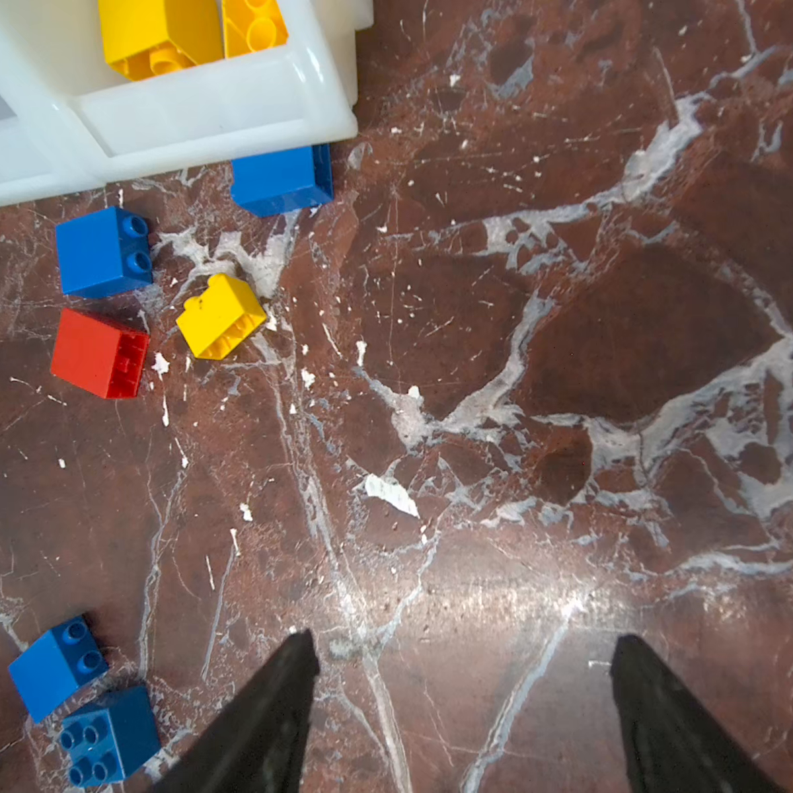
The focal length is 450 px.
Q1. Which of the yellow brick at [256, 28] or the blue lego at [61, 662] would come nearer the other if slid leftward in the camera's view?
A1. The yellow brick.

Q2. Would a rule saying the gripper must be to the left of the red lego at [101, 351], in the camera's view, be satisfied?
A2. No.

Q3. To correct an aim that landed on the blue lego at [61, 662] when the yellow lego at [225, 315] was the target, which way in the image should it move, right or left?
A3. Right.

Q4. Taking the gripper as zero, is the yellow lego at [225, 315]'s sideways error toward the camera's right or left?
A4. Left.

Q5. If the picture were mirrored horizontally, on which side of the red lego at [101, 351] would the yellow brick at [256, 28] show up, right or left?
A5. Left.

